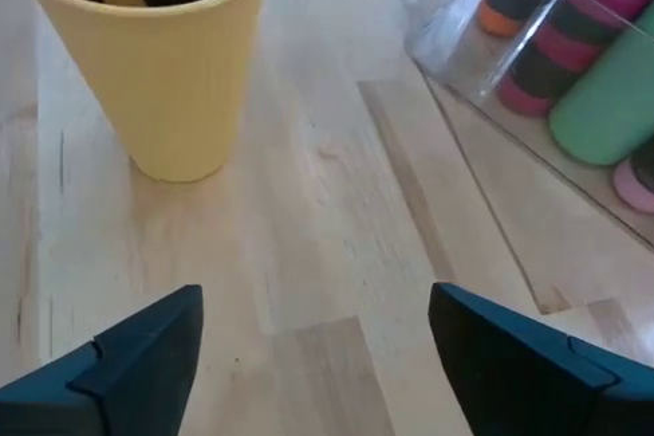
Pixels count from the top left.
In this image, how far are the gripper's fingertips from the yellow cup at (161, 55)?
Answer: 9.2 cm
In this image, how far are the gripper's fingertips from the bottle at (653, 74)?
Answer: 19.8 cm
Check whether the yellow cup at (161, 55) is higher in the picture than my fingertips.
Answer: yes
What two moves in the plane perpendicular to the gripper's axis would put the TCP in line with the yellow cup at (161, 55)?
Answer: left 4.9 cm, then up 6.0 cm
